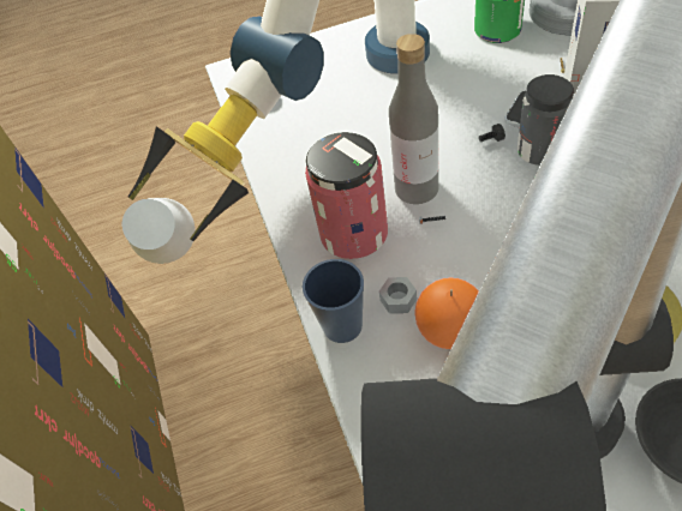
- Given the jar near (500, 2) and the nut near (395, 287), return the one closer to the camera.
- the nut
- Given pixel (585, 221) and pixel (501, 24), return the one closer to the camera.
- pixel (585, 221)
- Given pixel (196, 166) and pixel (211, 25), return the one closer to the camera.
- pixel (196, 166)
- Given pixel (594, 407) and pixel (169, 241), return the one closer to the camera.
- pixel (594, 407)
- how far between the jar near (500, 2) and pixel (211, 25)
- 1604 millimeters
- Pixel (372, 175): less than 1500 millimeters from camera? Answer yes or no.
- yes
